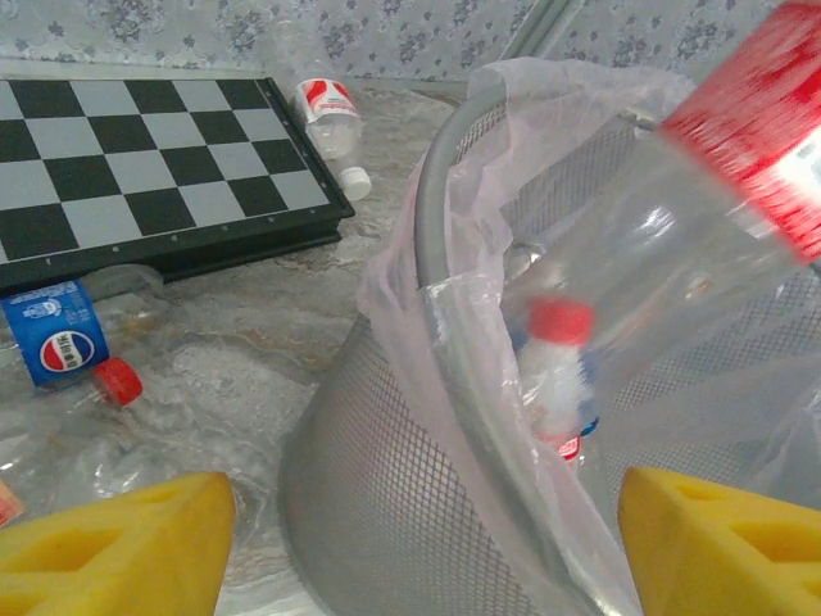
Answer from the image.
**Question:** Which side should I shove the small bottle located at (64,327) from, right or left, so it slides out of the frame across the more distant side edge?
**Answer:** left

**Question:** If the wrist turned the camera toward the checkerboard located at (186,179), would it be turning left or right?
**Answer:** left

